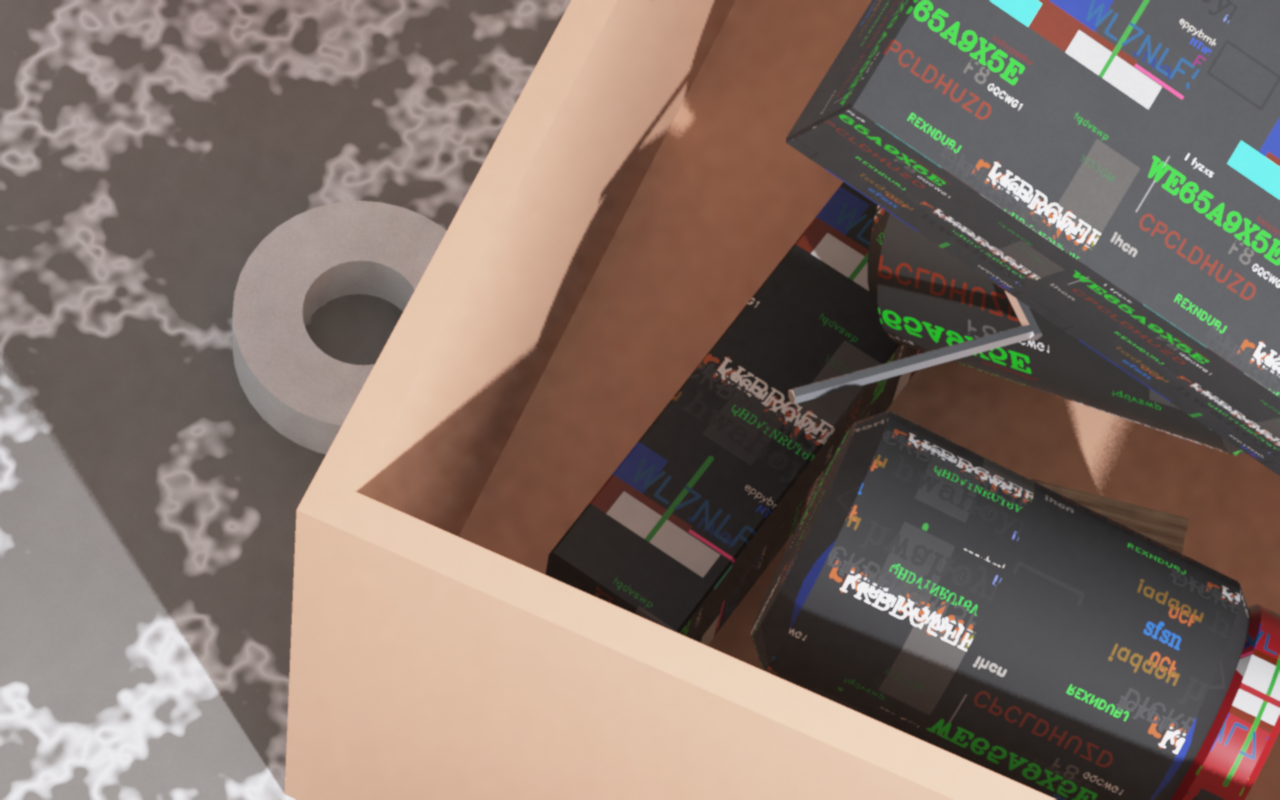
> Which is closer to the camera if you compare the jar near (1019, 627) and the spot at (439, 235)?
jar near (1019, 627)
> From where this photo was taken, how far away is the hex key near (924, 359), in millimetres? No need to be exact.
1066
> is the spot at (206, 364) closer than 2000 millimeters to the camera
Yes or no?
yes
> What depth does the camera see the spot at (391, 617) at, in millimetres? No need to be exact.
1006
